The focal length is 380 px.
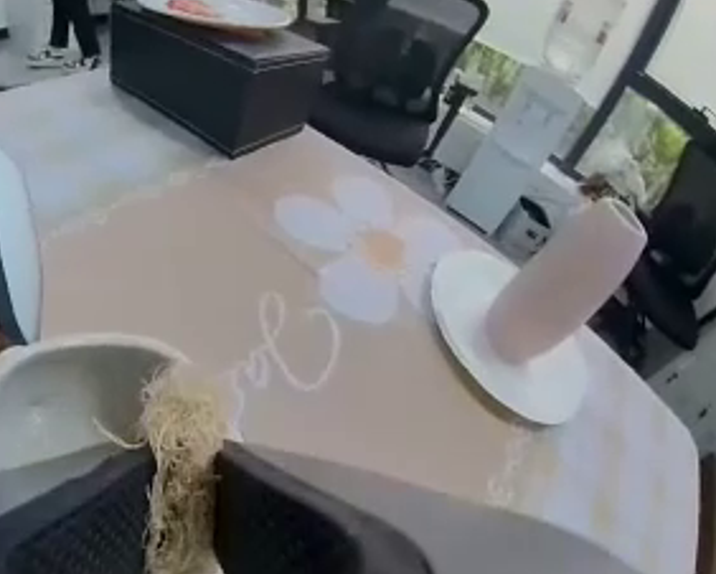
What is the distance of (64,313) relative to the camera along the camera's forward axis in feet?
0.554

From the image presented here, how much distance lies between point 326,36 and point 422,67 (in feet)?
1.422

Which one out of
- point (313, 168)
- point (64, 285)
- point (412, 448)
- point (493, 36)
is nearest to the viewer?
point (64, 285)

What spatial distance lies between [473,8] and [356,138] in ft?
2.543

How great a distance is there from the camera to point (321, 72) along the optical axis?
0.366m

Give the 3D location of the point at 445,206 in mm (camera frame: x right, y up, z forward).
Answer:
(484, 422, 2179)

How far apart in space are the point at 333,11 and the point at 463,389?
73.86 inches

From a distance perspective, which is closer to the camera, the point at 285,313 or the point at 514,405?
the point at 285,313

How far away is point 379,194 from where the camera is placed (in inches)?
15.24

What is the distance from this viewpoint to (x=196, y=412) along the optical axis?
0.100 metres

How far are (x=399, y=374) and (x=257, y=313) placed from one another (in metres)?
0.098

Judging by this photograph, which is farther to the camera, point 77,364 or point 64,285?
point 64,285

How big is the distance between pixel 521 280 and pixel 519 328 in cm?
3.4

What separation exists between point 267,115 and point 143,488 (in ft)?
1.078

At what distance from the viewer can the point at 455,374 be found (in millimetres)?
277

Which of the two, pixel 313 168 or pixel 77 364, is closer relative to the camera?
pixel 77 364

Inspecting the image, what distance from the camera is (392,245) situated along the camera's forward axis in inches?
13.38

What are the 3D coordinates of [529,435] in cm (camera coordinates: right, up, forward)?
(12.3, -10.0, 27.4)

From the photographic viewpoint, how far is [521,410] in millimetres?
274

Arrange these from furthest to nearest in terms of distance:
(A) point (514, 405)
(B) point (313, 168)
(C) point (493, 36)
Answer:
(C) point (493, 36)
(B) point (313, 168)
(A) point (514, 405)

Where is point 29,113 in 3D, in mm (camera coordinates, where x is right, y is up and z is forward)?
(-304, 175, 254)

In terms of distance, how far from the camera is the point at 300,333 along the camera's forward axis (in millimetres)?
238

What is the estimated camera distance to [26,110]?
254 millimetres
